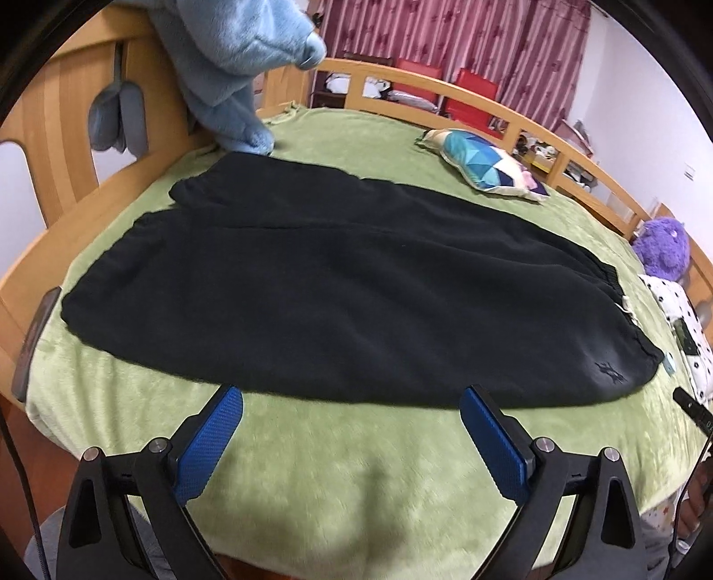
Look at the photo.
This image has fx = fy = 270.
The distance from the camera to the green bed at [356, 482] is 160 millimetres.
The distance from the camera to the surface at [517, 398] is 219 millimetres.
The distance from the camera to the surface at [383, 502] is 153 millimetres.
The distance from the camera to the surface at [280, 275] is 261 millimetres.
